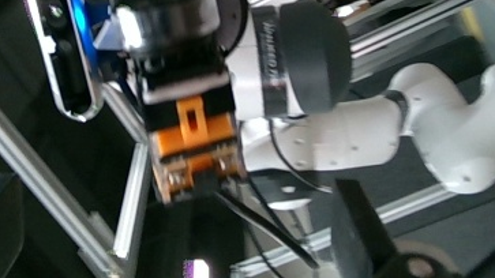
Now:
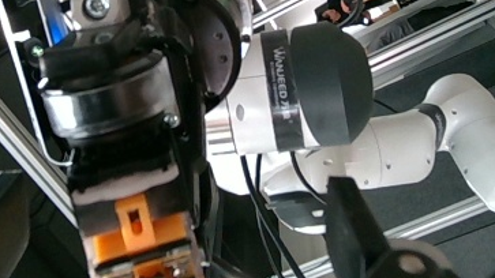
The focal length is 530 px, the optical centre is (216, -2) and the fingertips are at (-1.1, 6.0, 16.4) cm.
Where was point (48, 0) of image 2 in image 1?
out of view
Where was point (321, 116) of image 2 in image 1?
[306, 85]
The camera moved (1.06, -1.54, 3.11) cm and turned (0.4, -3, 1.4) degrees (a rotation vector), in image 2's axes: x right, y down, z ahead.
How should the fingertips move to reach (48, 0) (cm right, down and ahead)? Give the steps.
Same point in image 1: out of view, so can't triangulate
Estimated depth ≈ 24.5 cm
Right of the camera = (x - centre x) · depth / focal length = (48 - 216) · 24.5 / 530 = -7.8 cm
Down from the camera = (y - centre y) · depth / focal length = (0 - (-2)) · 24.5 / 530 = 0.1 cm
Offset = (right, down, depth) - fingertips = (-7.8, 0.1, 24.5) - (-1.1, 6.0, 16.4) = (-6.7, -5.9, 8.1) cm
If I closed now, would that point be between the fingertips? no
